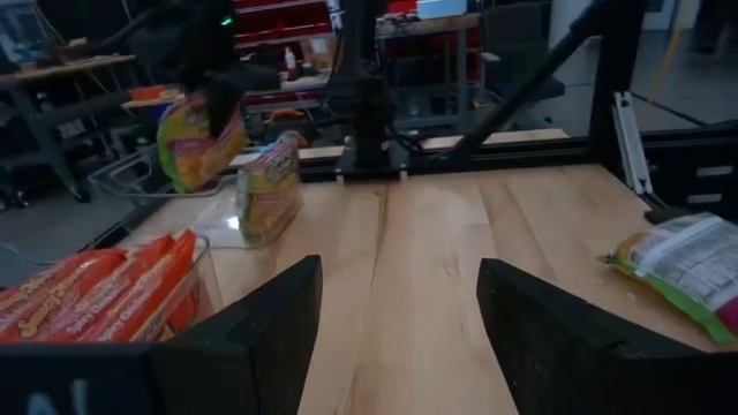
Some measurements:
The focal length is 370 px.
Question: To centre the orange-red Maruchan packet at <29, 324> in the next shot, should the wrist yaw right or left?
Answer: Left.

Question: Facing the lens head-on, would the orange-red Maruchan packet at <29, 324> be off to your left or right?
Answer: Right.

